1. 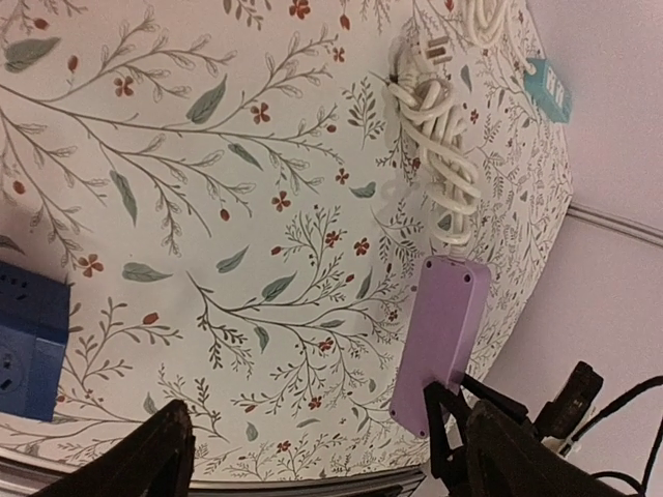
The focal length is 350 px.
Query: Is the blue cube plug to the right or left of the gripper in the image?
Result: left
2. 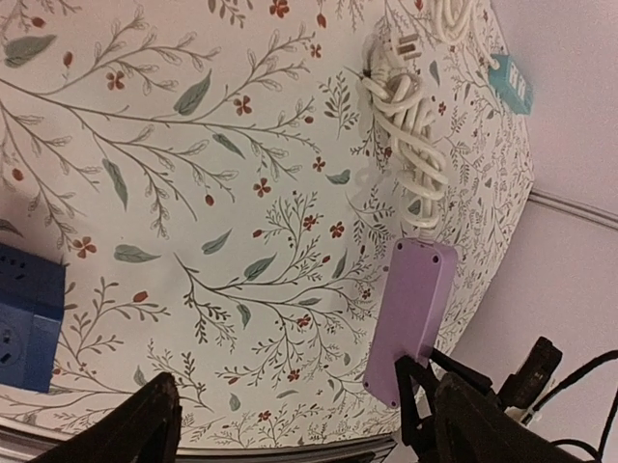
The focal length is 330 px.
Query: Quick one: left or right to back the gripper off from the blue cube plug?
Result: right
